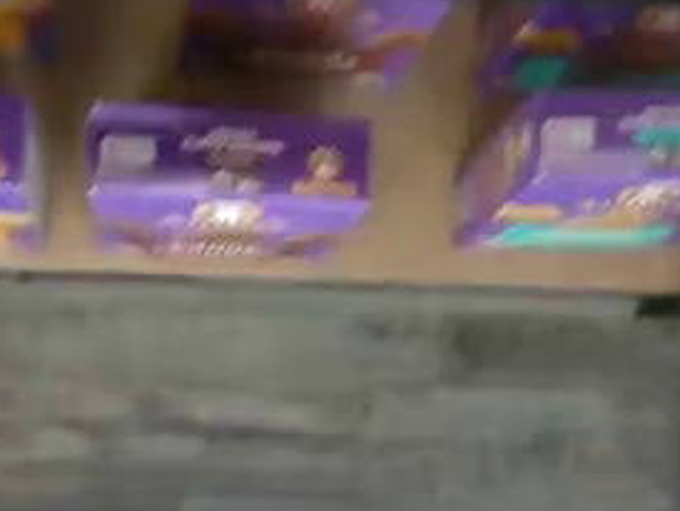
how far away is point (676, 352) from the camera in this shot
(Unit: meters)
1.059 meters.
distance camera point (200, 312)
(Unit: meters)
1.019 meters.
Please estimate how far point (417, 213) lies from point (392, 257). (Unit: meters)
0.034 meters.
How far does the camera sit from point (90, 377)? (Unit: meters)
1.003 meters.
